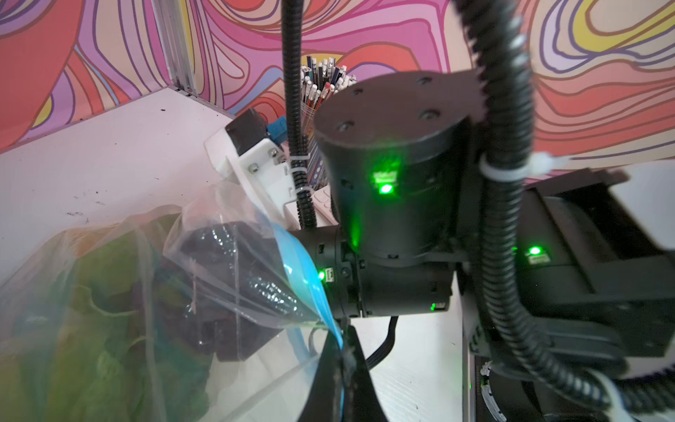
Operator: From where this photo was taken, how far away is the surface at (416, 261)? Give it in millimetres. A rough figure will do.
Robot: I'd say 115 mm.
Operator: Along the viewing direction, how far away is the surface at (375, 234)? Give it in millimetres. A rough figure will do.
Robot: Around 103 mm.
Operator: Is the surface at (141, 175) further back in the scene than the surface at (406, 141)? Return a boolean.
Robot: True
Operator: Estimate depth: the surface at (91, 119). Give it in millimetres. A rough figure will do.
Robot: I'd estimate 417 mm.
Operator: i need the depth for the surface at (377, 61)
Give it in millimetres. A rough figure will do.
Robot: Depth: 404 mm.
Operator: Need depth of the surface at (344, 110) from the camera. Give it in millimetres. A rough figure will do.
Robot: The depth is 91 mm.
